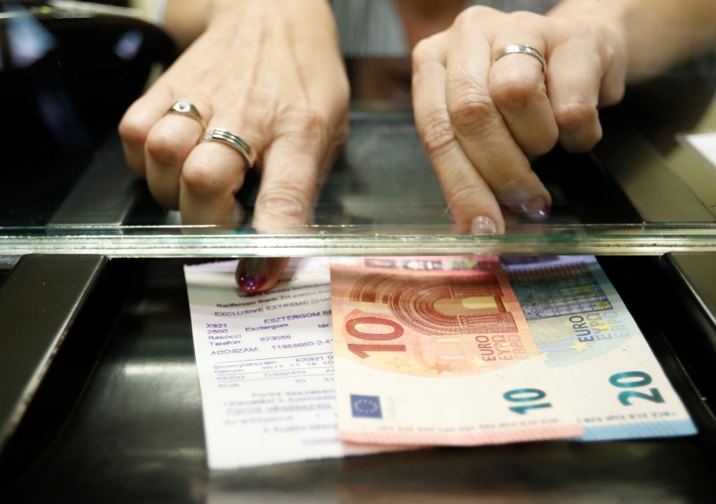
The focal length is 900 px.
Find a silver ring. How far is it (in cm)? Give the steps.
Location: (232, 143)
Endpoints: (208, 130), (256, 158)
Size in pixels = sqrt((256 - 208)^2 + (158 - 130)^2) = 56 px
Real size ≈ 2.0 cm
Depth = focal length * real size / size in pixels = 900 * 2.0 / 56 = 32.1 cm
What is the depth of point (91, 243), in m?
0.30
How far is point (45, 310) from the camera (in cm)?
26.5
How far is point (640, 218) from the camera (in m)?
0.30
